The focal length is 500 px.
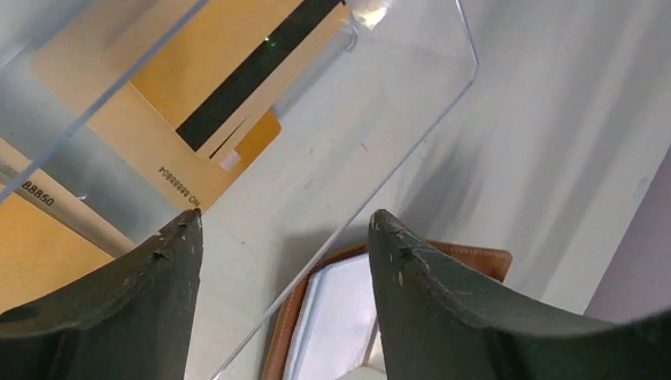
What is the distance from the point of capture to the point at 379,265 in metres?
0.137

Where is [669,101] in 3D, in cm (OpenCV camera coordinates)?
(36.9, -9.9, 57.7)

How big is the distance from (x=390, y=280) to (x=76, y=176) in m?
0.110

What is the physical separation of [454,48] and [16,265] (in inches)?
9.12

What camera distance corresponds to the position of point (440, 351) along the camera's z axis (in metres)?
0.085

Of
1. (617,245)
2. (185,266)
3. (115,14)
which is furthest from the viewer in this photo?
(617,245)

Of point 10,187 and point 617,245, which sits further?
point 617,245

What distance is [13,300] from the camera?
0.148 metres

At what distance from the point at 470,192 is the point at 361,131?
0.440 feet

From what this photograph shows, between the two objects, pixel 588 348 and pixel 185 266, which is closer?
pixel 588 348

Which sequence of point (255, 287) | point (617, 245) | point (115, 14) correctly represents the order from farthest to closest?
point (617, 245) > point (255, 287) > point (115, 14)

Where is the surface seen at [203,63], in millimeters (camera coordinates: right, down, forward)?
(-48, -46, 174)

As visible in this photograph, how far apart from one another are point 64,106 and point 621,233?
27.09 inches

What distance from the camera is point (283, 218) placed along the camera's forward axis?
0.781ft

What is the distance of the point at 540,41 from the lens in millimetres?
334

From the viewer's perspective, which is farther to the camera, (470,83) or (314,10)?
(470,83)

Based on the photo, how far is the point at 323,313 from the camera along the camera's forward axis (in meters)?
0.281

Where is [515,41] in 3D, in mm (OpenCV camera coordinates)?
(111, -93, 314)

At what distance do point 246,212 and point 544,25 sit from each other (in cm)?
23.7

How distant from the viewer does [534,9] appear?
314mm

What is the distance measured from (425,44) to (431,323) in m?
0.197

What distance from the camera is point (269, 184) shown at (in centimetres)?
22.3

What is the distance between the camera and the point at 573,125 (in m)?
0.428
